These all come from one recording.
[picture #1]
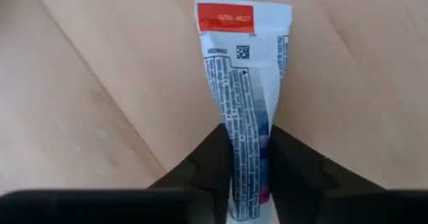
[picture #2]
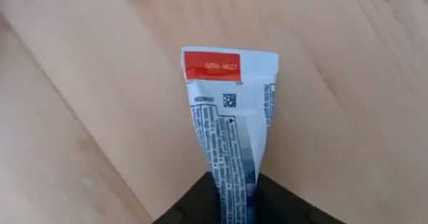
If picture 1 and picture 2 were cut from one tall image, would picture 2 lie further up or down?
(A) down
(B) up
B
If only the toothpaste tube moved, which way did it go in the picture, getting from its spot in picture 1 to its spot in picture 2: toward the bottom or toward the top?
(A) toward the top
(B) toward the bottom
B
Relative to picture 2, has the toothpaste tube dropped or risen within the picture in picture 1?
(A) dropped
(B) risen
B
